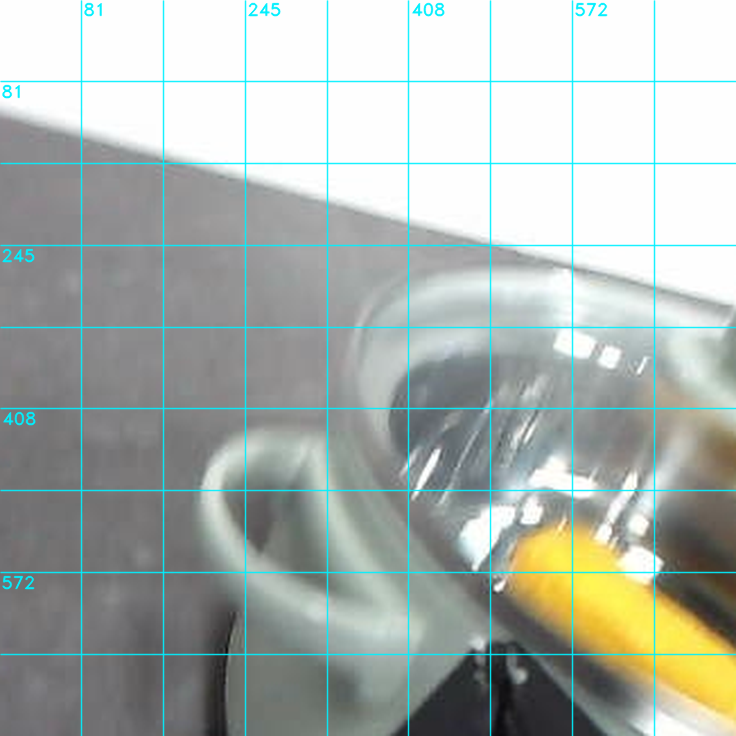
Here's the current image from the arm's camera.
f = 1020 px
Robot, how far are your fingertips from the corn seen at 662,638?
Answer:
20.5 centimetres
